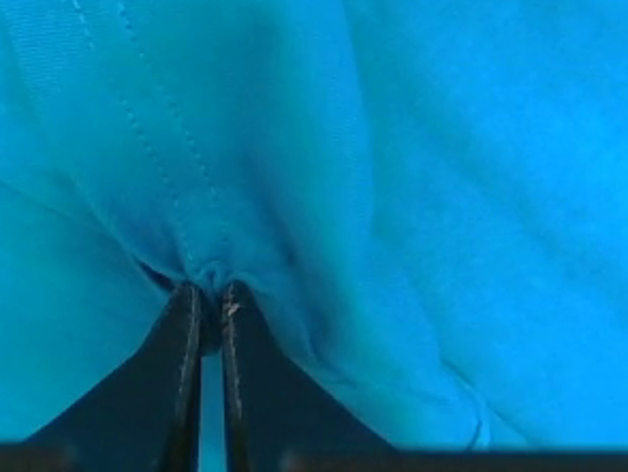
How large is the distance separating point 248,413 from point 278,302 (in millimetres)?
59

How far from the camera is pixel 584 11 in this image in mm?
130

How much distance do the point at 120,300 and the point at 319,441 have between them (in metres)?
0.084

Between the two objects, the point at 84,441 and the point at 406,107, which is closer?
the point at 84,441

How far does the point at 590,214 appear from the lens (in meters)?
0.140

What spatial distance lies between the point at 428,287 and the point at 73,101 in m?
0.069

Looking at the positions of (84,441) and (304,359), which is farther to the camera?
(304,359)

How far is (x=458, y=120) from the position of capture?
0.450 feet

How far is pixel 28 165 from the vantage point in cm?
14.9

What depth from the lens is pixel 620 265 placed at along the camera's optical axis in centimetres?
14.2

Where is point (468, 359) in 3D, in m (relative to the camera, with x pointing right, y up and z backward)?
(0.026, -0.021, -0.151)

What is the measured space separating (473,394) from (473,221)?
32 mm

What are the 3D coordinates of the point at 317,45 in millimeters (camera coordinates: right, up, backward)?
(0, 30, -133)

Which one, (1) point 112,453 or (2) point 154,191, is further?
(2) point 154,191

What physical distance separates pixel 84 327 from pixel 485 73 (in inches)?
3.43

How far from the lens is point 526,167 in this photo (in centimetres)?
13.8

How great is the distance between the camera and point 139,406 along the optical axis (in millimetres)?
89

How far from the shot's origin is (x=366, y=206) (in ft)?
0.463

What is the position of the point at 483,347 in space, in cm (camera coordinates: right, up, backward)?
(2.9, -1.9, -14.9)

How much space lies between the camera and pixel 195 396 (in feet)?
0.307
